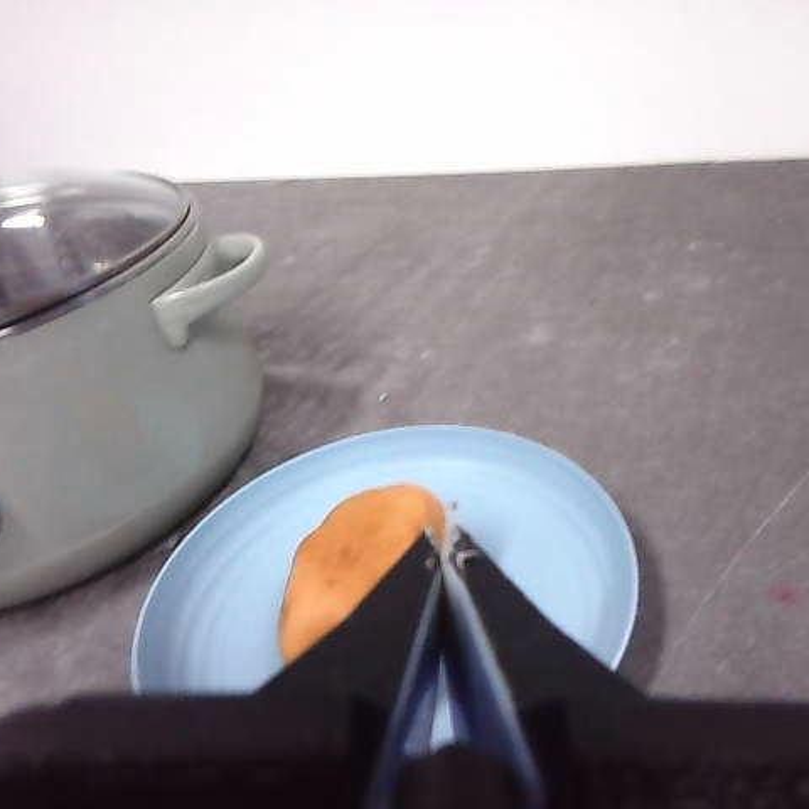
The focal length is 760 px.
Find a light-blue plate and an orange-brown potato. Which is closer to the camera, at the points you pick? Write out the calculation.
Light-blue plate: at (545, 521), depth ≈ 34.4 cm
Orange-brown potato: at (373, 526), depth ≈ 28.6 cm
Depths: 28.6 < 34.4
Closer to the camera: orange-brown potato
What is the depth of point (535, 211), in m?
0.69
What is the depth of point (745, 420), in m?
0.39
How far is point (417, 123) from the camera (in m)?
0.81
